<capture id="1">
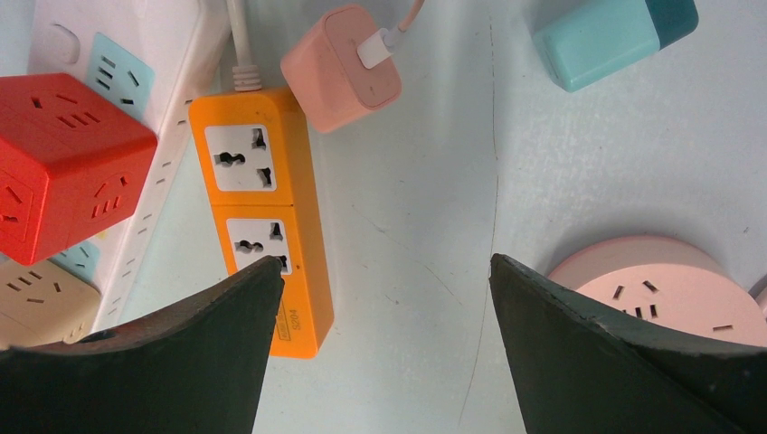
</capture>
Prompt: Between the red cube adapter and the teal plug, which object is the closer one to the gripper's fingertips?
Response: The teal plug

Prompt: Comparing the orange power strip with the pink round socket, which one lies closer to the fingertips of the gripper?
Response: The orange power strip

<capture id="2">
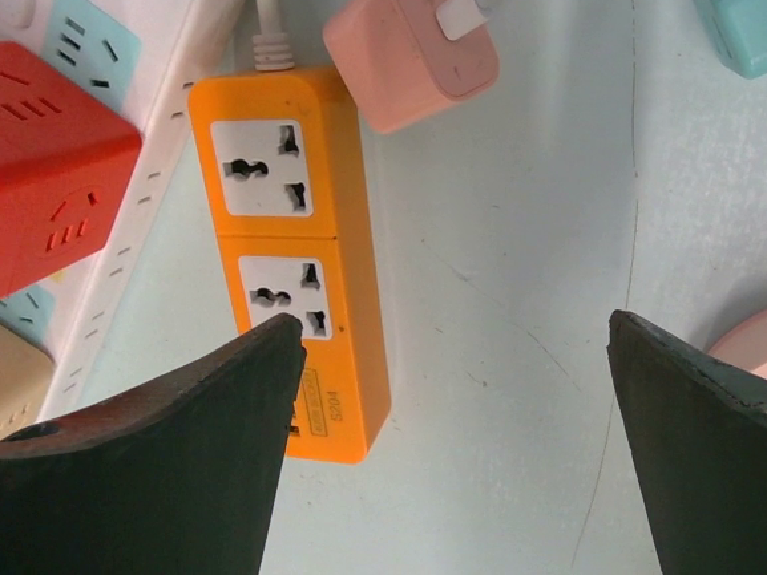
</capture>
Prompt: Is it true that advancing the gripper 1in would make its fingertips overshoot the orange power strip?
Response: No

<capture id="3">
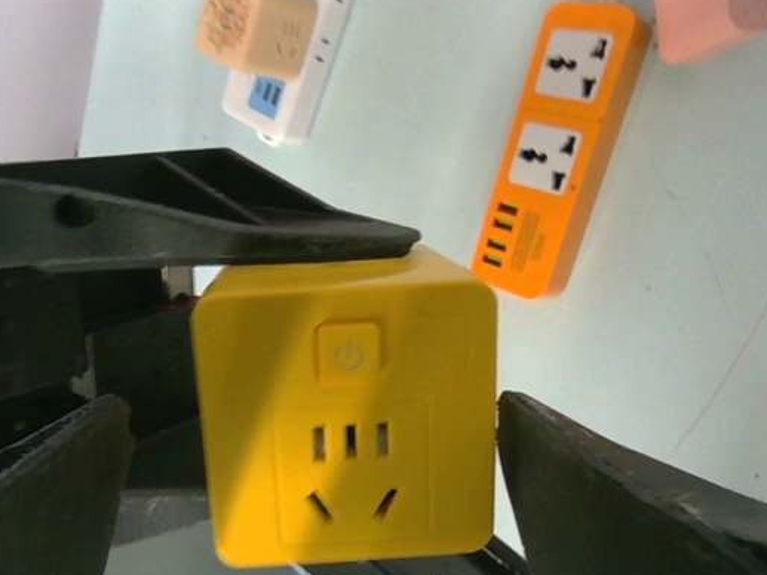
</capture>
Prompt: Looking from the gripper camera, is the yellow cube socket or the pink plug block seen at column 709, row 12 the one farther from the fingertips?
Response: The pink plug block

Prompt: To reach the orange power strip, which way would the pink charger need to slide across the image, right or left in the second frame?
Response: Left

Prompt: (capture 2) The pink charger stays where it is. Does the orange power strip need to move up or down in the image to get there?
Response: Up

